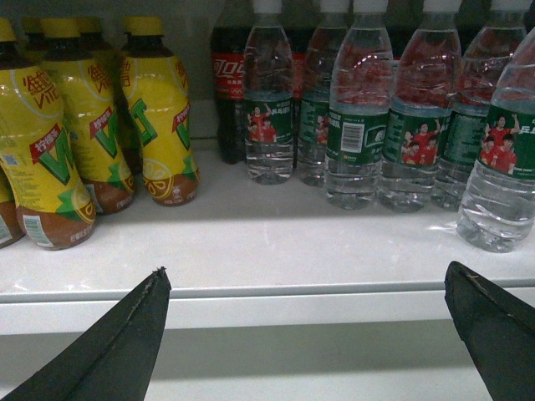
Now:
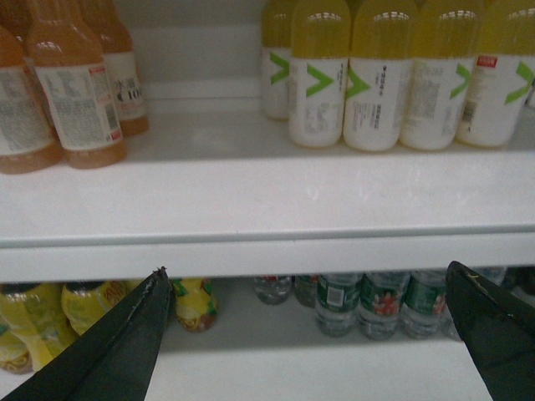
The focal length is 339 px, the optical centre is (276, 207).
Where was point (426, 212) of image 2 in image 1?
out of view
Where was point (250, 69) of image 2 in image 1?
out of view
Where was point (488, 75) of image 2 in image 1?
out of view
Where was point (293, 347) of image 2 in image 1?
[298, 218]
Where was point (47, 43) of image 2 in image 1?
out of view
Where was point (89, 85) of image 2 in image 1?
out of view
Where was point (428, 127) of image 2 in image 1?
out of view
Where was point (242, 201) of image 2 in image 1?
out of view
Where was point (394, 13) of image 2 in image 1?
out of view
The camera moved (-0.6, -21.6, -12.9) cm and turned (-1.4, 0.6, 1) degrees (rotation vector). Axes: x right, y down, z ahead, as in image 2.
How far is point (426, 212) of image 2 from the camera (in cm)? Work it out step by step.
Same point in image 1: out of view, so can't triangulate
Depth ≈ 29.3 cm
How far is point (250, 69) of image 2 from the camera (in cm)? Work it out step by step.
Same point in image 1: out of view, so can't triangulate
Depth ≈ 53.7 cm
